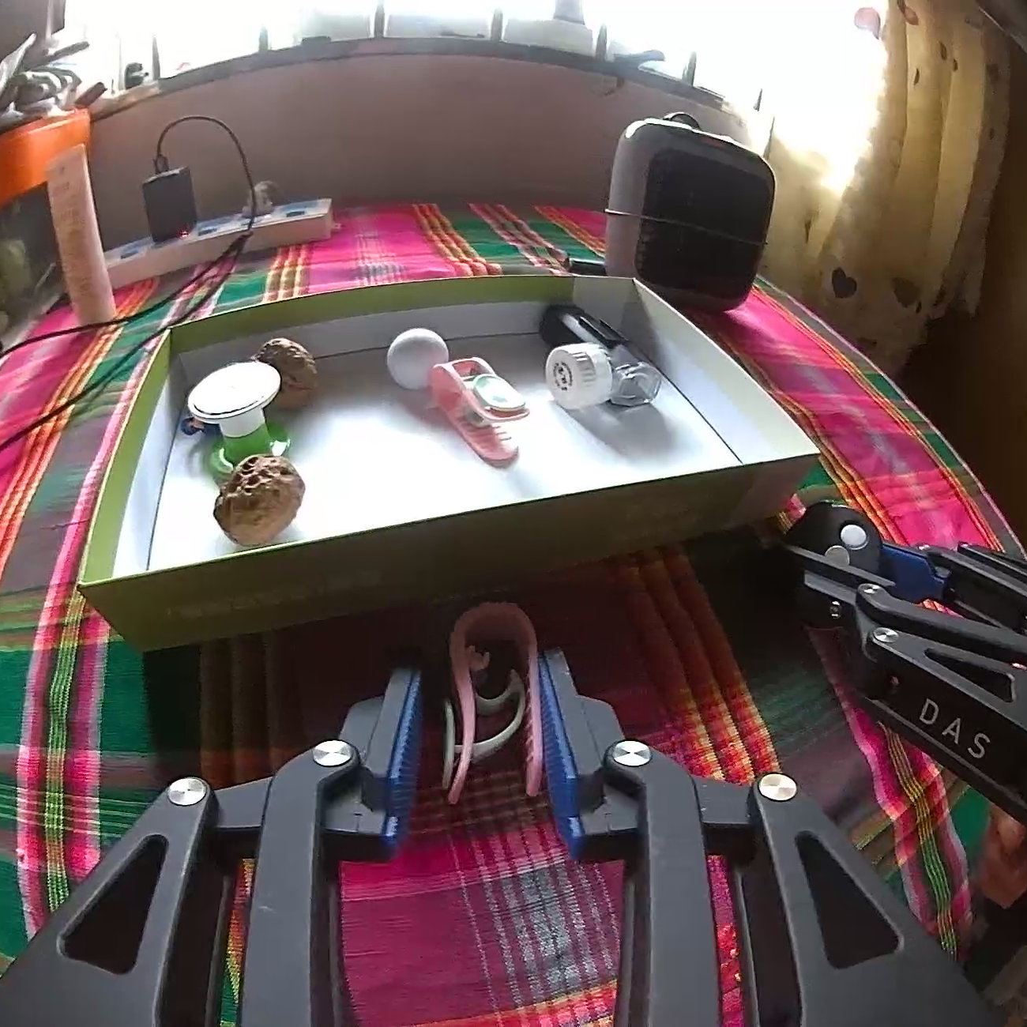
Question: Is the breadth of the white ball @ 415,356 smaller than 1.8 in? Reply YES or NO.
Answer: YES

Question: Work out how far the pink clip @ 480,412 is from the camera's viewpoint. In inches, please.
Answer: 6.6

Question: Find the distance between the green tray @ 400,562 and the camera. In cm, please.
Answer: 11.9

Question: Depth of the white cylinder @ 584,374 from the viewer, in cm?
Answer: 18.4

